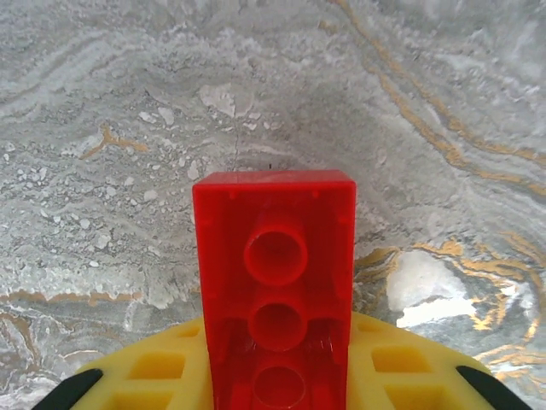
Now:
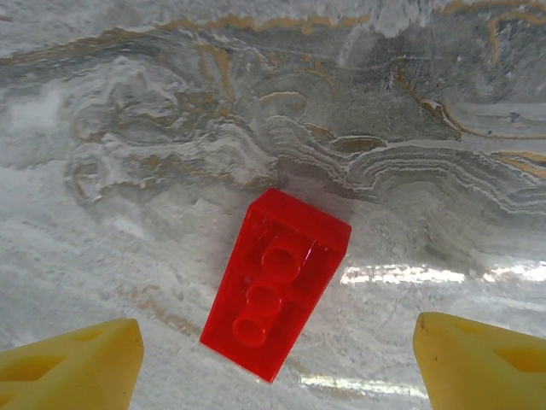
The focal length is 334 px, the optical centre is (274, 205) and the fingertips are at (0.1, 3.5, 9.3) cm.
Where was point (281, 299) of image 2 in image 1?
out of view
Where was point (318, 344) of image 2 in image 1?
out of view
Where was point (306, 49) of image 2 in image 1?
[95, 317]
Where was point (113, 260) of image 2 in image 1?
out of view
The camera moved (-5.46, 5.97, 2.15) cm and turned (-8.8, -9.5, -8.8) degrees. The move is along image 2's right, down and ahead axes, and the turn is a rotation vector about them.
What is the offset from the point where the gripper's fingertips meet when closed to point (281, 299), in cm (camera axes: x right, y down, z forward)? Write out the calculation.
Same point in image 1: out of view, so can't triangulate
Depth by eye ~ 11.1 cm
Right of the camera = (x - centre x) * depth / focal length = (281 - 274) * 11.1 / 334 = 0.2 cm
Down from the camera = (y - centre y) * depth / focal length = (299 - 205) * 11.1 / 334 = 3.1 cm
From the fingertips = (right, down, depth) - fingertips = (0.2, 3.1, 11.1) - (0.1, 3.5, 9.3) = (0.1, -0.4, 1.8) cm
Is that point where the fingertips would close? no
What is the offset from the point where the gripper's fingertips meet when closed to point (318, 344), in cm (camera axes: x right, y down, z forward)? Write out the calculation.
Same point in image 1: out of view, so can't triangulate
Depth by eye ~ 13.9 cm
Right of the camera = (x - centre x) * depth / focal length = (318 - 274) * 13.9 / 334 = 1.8 cm
Down from the camera = (y - centre y) * depth / focal length = (344 - 205) * 13.9 / 334 = 5.8 cm
From the fingertips = (right, down, depth) - fingertips = (1.8, 5.8, 13.9) - (0.1, 3.5, 9.3) = (1.7, 2.3, 4.6) cm
Is that point where the fingertips would close? no
